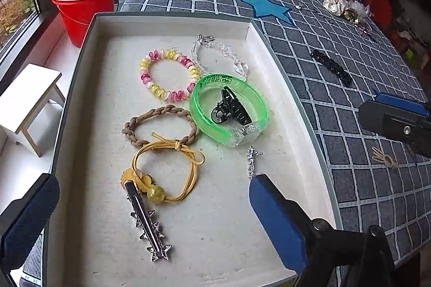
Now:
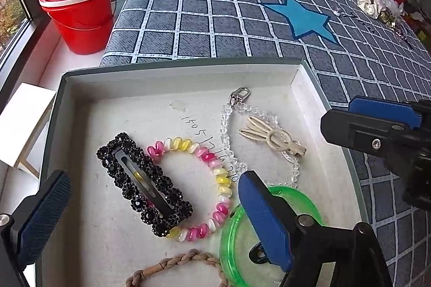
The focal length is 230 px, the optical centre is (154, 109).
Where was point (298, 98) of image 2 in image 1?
[251, 46]
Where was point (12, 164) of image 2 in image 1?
[12, 132]
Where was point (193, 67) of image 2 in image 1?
[178, 17]
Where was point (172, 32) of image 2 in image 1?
[165, 7]
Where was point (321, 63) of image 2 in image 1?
[274, 32]
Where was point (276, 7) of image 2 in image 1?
out of view
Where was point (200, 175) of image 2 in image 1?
[178, 72]
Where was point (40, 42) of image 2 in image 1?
[46, 33]
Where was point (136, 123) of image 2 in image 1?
[138, 47]
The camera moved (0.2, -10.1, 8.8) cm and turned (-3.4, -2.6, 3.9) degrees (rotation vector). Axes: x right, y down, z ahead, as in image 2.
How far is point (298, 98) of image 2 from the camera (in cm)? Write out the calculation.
Same point in image 1: (251, 46)
Lens distortion: too large to triangulate
Estimated depth ≈ 18.1 cm
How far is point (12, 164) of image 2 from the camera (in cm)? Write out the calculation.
Same point in image 1: (12, 132)
Lens distortion: too large to triangulate
Estimated depth ≈ 55.4 cm
